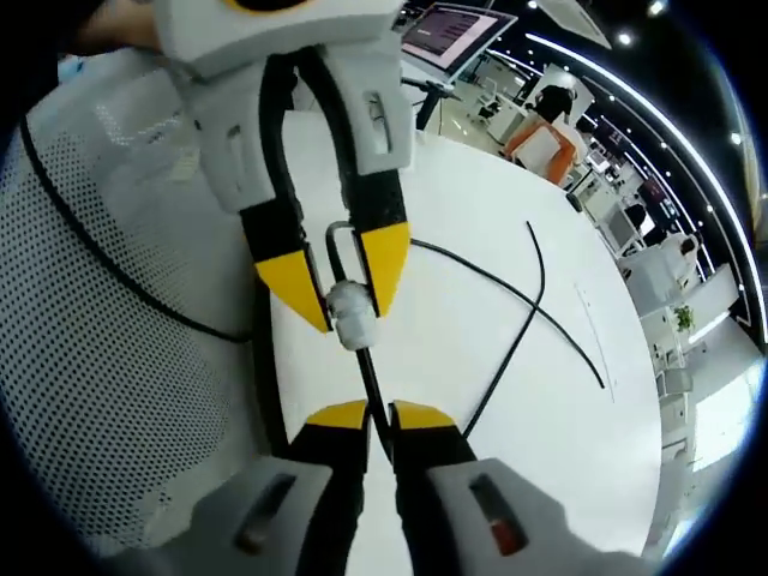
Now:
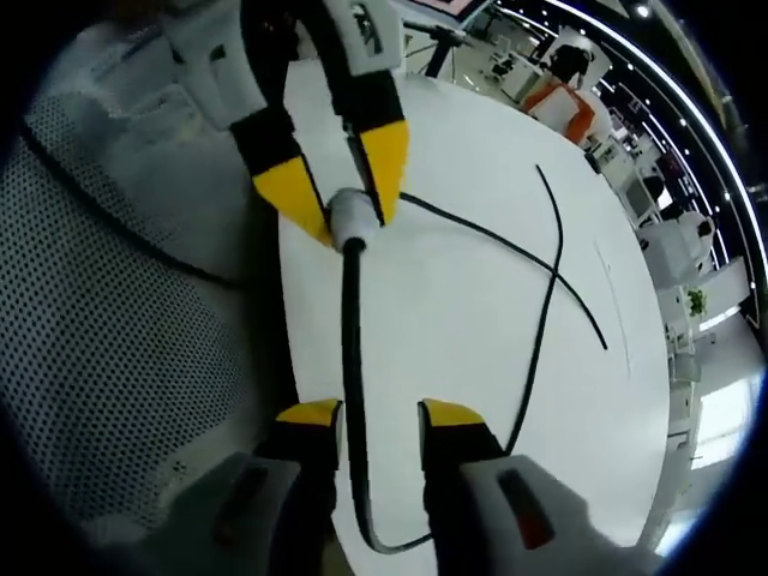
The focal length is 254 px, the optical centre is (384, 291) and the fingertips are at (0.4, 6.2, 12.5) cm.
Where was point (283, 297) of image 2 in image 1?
[274, 354]
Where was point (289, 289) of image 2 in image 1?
[280, 348]
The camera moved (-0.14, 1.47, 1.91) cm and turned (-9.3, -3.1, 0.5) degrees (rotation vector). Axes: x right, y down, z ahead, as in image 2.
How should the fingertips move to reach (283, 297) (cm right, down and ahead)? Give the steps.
In image 1: (274, 354)
Lens distortion: too large to triangulate
Estimated depth ~ 18.3 cm
Right of the camera ~ -7.7 cm
Down from the camera ~ 0.4 cm
From the fingertips = (right, down, depth) - fingertips = (-7.7, 0.4, 18.3) - (0.4, 6.2, 12.5) = (-8.1, -5.8, 5.8) cm
If I closed now, would that point be between the fingertips? no
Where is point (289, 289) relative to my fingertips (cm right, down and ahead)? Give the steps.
In image 1: (280, 348)
Lens distortion: too large to triangulate
Estimated depth ~ 18.6 cm
Right of the camera ~ -7.3 cm
Down from the camera ~ -0.1 cm
From the fingertips = (right, down, depth) - fingertips = (-7.3, -0.1, 18.6) - (0.4, 6.2, 12.5) = (-7.7, -6.3, 6.1) cm
If I closed now, would that point be between the fingertips? no
